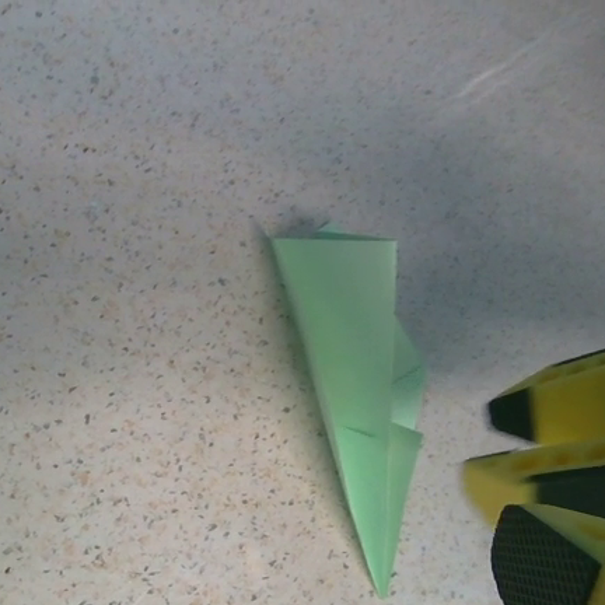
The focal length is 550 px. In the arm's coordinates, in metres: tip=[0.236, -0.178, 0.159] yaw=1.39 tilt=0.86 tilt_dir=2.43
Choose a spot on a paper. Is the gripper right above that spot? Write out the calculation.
Paper: at (339, 275)
Where the gripper would land: (45, 490)
Offset right in the image ≈ 0.133 m
Offset up in the image ≈ 0.106 m
Image right, in the arm's axes = (cos(yaw), sin(yaw)) = (cos(1.39), sin(1.39)) = (0.180, 0.984)
Image up, in the arm's axes = (-sin(yaw), cos(yaw)) = (-0.984, 0.180)
Move = offset right × image right + offset up × image up = 0.133 × (0.180, 0.984) + 0.106 × (-0.984, 0.180) = (-0.080, 0.150) m
Goal = tip + move = (0.236, -0.178) + (-0.080, 0.150) = (0.156, -0.028) m
Distance to move = √((-0.080)² + 0.150²) = 0.170 m
Lined up (within 0.02 m)? 0.170 ≥ 0.02, so no
